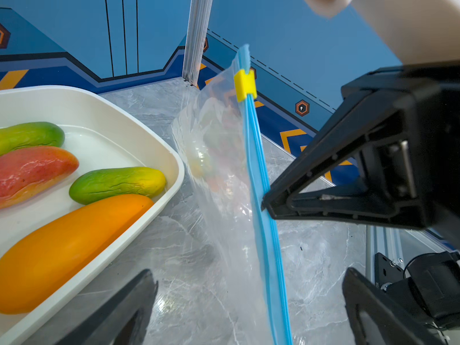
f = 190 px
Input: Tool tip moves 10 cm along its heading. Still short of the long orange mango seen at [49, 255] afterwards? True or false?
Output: False
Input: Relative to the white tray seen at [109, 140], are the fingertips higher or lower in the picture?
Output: The fingertips are lower in the picture.
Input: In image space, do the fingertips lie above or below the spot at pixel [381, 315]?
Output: The fingertips appear above the spot at pixel [381, 315] in the frame.
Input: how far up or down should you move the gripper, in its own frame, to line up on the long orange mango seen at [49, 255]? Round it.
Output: Shift 7 cm down.
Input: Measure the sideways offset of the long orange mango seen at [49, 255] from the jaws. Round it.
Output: 20 cm left, roughly.
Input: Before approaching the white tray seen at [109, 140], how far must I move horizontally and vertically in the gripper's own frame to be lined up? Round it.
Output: Shift 27 cm left and 3 cm down.
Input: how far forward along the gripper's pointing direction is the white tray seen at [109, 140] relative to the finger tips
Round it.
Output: 29 cm forward.
